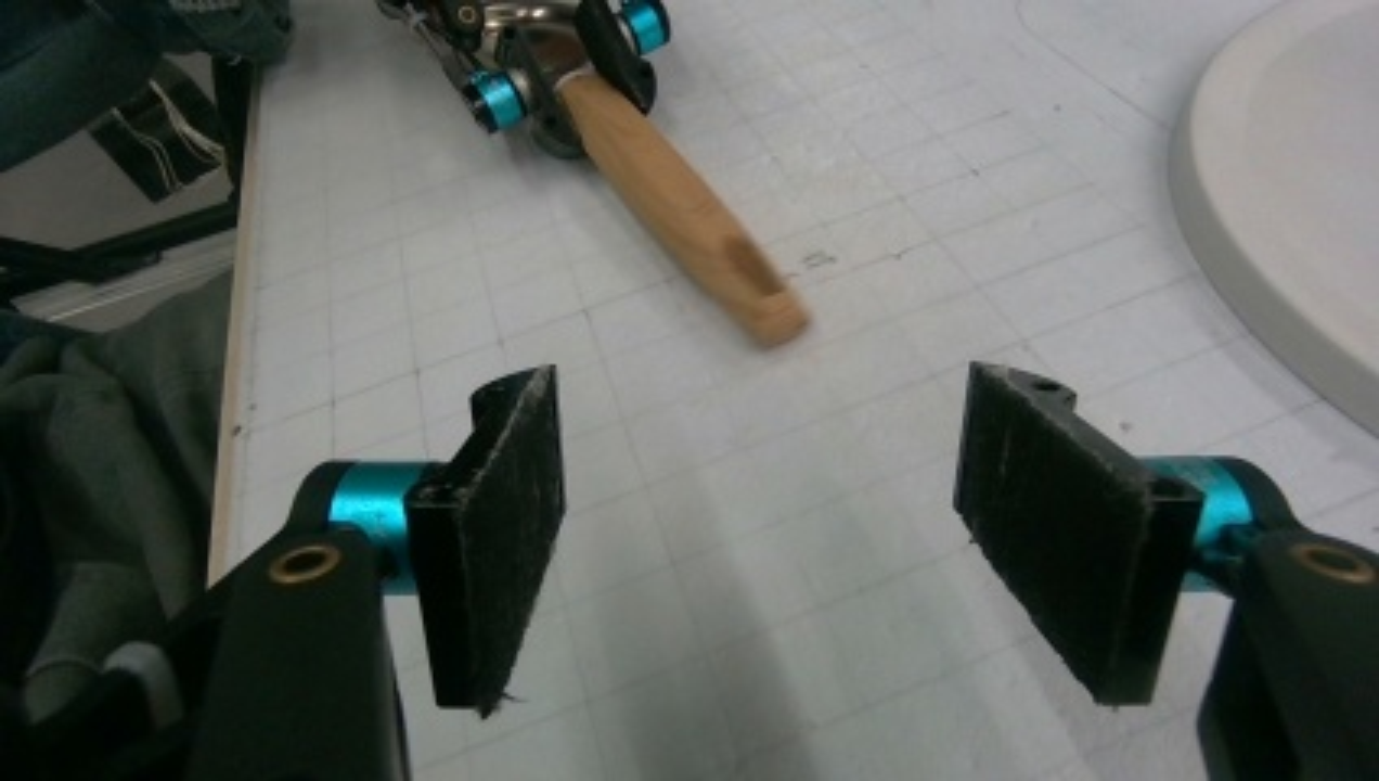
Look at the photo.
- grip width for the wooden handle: 0.019 metres.
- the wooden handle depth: 0.190 metres.
